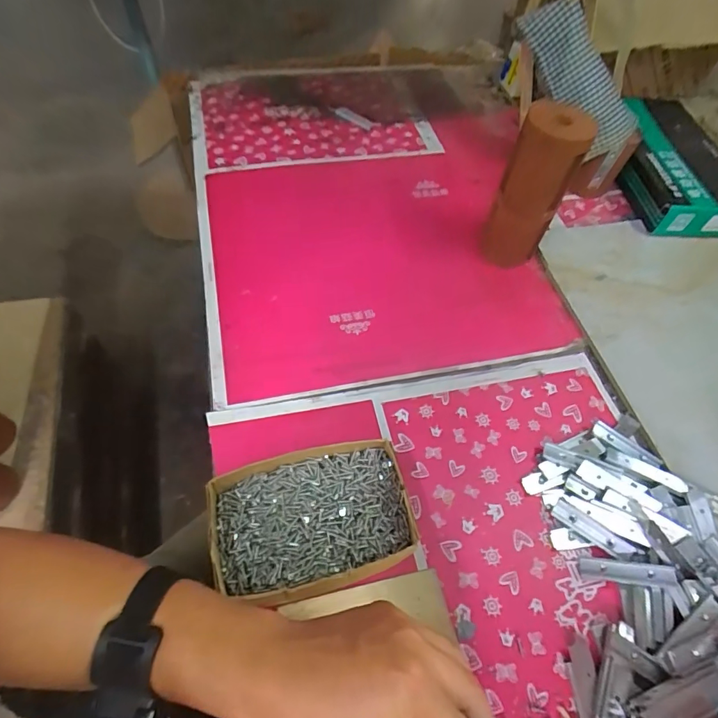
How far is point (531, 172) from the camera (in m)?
0.537
